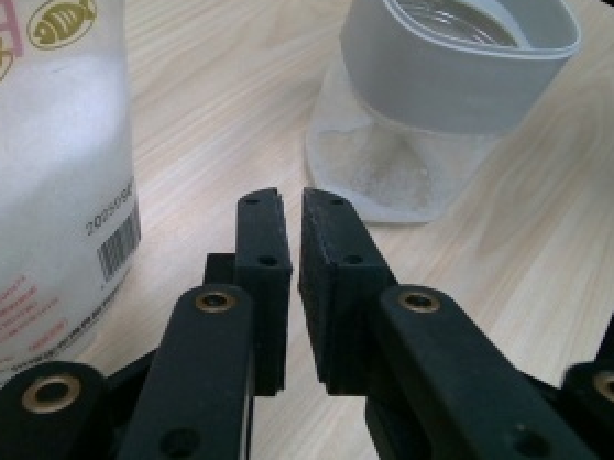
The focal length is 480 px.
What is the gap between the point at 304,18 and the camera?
335 mm

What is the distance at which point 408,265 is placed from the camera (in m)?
0.235

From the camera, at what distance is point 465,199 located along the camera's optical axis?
0.270 m

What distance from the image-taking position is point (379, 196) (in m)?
0.229

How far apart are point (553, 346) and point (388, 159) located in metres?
0.115

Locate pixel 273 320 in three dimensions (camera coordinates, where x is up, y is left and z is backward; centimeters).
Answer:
(-1.5, 0.6, -8.0)

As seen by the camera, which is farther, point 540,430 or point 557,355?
point 557,355

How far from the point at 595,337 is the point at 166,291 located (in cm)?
19.9

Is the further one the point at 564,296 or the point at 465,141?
the point at 564,296

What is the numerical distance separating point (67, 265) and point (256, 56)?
0.695ft

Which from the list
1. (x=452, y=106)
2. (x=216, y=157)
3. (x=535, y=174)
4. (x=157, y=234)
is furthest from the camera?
(x=535, y=174)

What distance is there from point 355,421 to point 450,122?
11.9cm

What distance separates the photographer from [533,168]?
0.977 ft

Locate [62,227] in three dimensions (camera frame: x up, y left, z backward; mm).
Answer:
(1, 64, -118)

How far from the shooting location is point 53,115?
0.103 meters

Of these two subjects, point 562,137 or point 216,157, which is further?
point 562,137

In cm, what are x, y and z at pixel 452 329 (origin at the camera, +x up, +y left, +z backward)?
(-1.4, -2.0, -6.9)

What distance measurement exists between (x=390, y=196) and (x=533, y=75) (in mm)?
78

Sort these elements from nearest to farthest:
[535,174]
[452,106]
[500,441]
[500,441] < [452,106] < [535,174]

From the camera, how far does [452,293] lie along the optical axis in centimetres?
23.1

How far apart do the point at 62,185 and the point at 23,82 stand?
0.028m

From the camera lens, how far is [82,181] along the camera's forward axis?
0.119m

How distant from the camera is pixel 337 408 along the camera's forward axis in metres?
0.188
